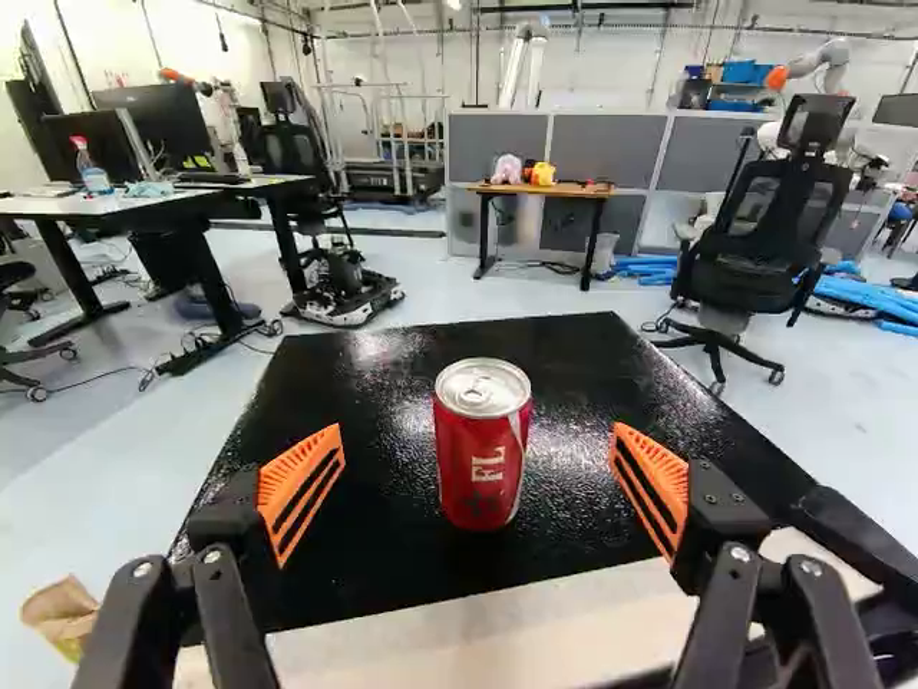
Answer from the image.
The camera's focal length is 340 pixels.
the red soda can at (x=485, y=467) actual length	0.113 meters.
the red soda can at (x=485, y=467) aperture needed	0.054 meters.
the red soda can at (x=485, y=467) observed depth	0.195 meters.
